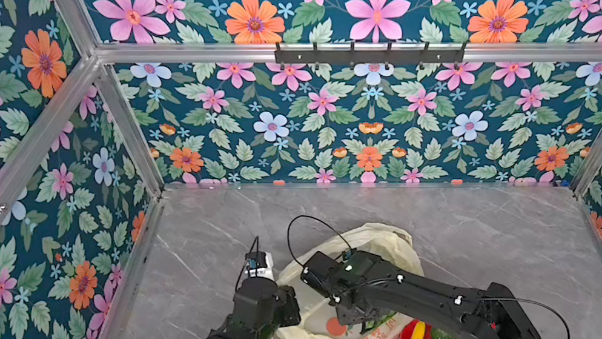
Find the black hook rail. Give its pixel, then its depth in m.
(284, 57), 0.944 m
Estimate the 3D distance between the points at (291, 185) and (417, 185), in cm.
35.7
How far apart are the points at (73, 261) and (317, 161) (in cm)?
61.8
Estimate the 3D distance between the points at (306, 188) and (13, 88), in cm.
68.2
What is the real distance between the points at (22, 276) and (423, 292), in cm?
69.8
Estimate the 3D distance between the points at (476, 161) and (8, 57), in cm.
104.2
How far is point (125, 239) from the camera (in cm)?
112.6
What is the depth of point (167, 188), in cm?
125.7
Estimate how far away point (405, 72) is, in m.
1.011
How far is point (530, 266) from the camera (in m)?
1.073
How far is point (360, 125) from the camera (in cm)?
112.0
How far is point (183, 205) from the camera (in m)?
1.205
